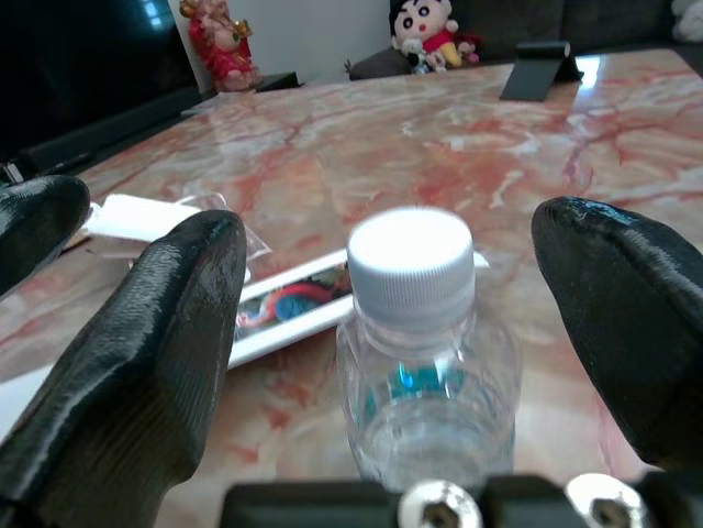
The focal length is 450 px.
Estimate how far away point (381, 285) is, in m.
0.098
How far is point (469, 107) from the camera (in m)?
0.635
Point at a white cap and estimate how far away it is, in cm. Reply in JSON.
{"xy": [411, 253], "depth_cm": 9.8}
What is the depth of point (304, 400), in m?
0.246
